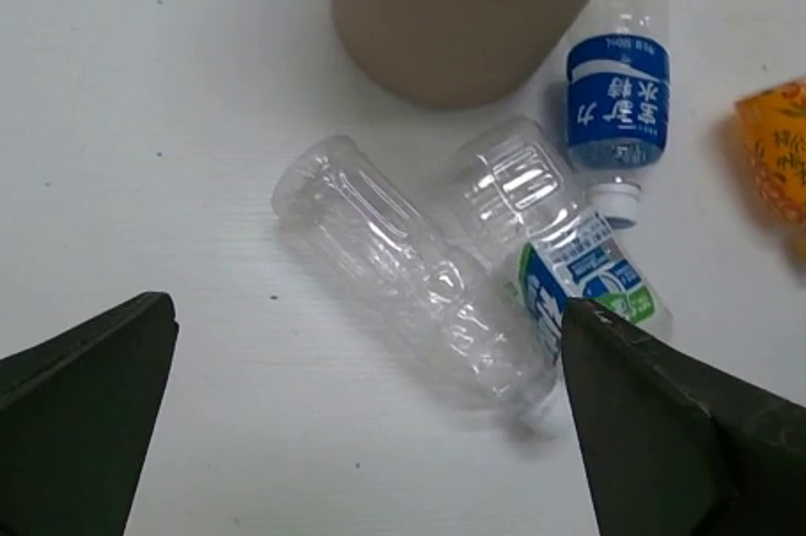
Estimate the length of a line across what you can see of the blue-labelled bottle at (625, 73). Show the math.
True size ≈ 6.1 cm
Edge pixels: (568, 74), (669, 73)
Apparent size = √((669 − 568)² + (74 − 73)²) = 101 px
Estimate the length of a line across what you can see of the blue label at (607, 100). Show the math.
True size ≈ 6.0 cm
Edge pixels: (567, 100), (668, 100)
Apparent size = 668 − 567 = 101 px
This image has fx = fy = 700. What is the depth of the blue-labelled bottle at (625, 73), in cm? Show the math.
Distance = focal length × true size / apparent size = 700 × 6.1 / 101 = 42.3 cm
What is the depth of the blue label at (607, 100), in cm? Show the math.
Distance = focal length × true size / apparent size = 700 × 6.0 / 101 = 41.6 cm
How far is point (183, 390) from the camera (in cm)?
40.9
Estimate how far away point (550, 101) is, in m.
0.476
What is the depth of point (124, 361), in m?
0.125
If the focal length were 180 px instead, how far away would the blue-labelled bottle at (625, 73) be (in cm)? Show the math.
Distance = focal length × true size / apparent size = 180 × 6.1 / 101 = 10.9 cm
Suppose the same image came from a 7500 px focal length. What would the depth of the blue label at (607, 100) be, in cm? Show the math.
Distance = focal length × true size / apparent size = 7500 × 6.0 / 101 = 445.5 cm
